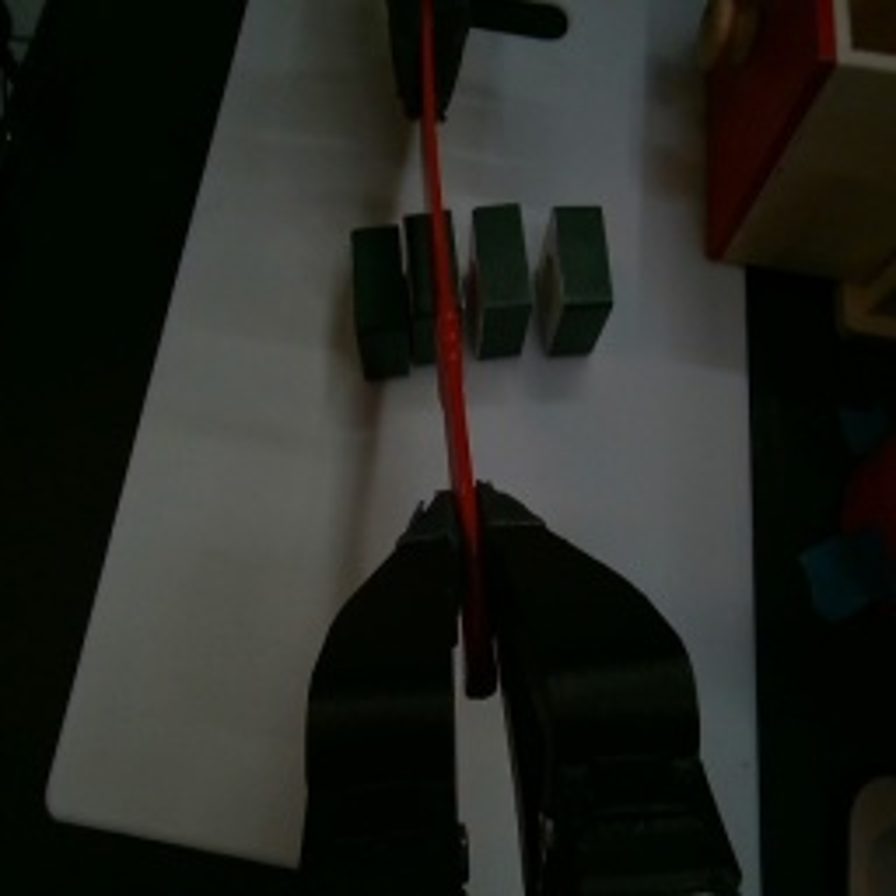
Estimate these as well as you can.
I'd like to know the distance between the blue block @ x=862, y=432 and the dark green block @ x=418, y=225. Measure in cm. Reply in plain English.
It comes to 22.1 cm.
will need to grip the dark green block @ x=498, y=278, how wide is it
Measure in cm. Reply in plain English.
Approximately 2.5 cm.
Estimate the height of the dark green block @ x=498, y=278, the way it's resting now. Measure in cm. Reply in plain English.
It stands 3.9 cm high.
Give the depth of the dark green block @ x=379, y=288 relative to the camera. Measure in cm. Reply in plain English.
22.3 cm.
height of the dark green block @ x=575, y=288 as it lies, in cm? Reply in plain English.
Its top is 3.9 cm up.
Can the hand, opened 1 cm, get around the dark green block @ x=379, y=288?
no
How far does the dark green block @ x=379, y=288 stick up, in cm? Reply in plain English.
Its top is 3.9 cm up.
